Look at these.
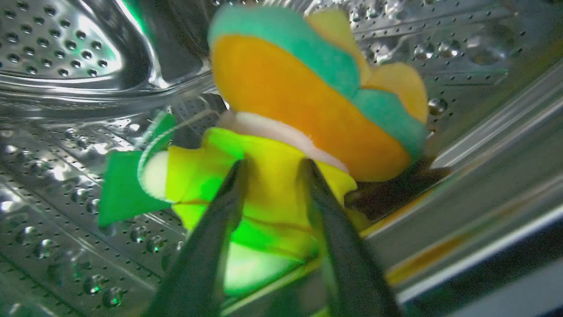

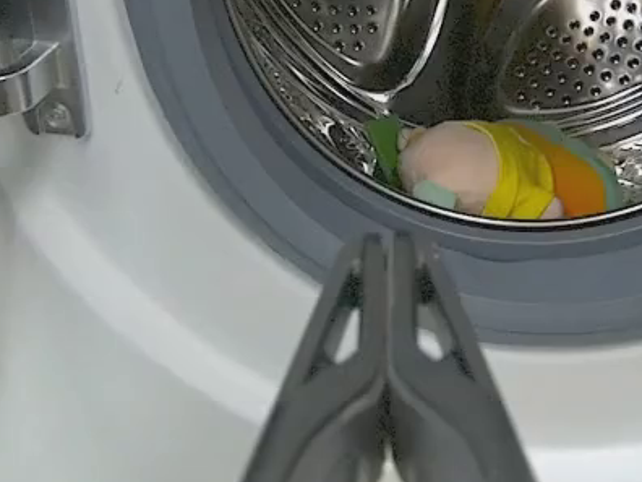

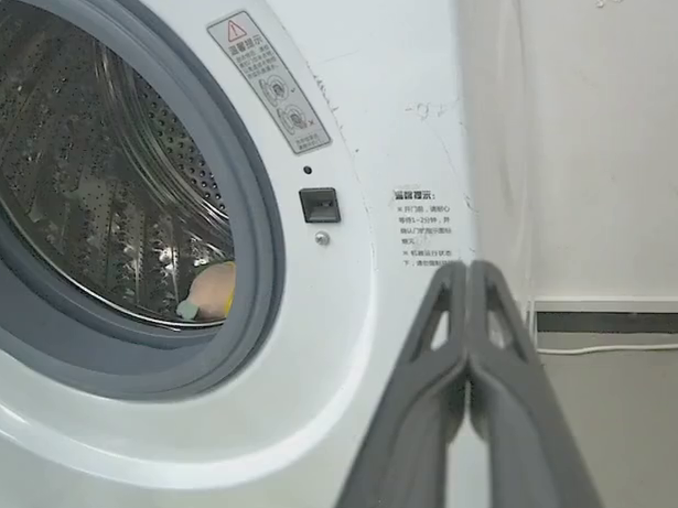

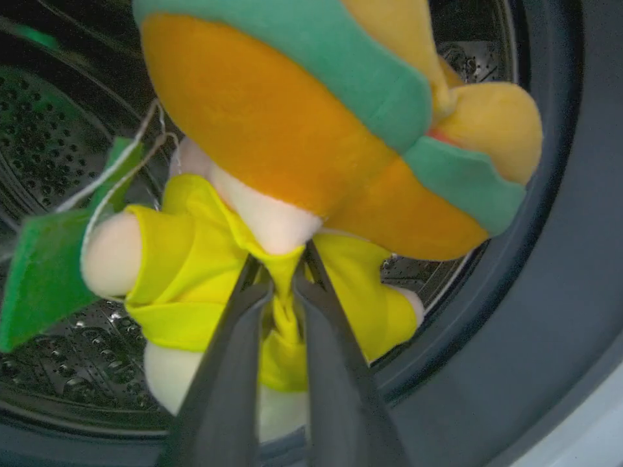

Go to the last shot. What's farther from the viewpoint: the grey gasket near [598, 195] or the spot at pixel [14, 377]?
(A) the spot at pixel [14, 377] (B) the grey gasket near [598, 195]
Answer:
(A)
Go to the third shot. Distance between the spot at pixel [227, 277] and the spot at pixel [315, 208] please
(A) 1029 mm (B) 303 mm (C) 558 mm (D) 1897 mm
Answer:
(B)
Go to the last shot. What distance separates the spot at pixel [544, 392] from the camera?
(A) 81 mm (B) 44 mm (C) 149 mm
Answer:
(C)
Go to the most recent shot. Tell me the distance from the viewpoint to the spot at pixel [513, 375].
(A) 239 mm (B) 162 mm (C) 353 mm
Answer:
(B)
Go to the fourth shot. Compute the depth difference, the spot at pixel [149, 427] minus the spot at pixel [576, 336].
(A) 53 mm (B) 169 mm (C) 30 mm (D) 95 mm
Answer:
(A)
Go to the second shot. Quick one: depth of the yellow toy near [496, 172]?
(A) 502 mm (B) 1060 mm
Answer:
(A)
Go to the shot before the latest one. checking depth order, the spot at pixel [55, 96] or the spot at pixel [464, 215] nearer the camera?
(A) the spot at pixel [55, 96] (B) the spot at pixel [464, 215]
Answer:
(B)
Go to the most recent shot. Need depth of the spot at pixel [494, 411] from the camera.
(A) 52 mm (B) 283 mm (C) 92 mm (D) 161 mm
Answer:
(D)
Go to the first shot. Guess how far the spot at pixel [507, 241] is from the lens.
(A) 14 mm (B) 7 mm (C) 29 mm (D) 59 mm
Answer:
(D)
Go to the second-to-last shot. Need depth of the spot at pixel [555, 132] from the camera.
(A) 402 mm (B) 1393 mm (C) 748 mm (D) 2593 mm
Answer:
(C)
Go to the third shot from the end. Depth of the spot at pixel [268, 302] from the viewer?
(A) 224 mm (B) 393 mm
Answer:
(B)
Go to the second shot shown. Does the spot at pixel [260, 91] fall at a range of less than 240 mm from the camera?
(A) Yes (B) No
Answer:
(B)
